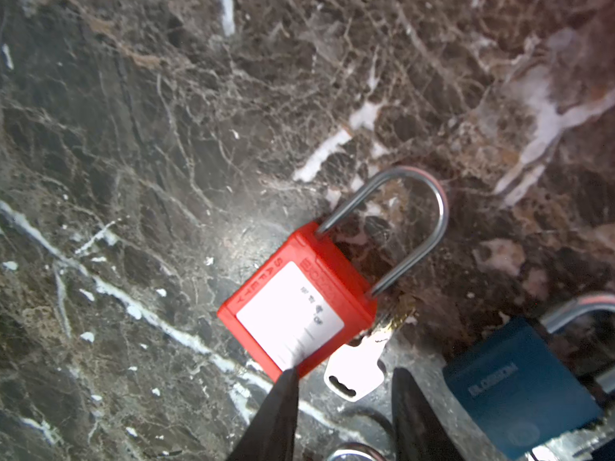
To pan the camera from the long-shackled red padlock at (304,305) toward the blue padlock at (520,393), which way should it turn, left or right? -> Right.
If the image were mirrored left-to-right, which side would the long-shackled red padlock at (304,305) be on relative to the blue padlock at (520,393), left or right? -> Right.
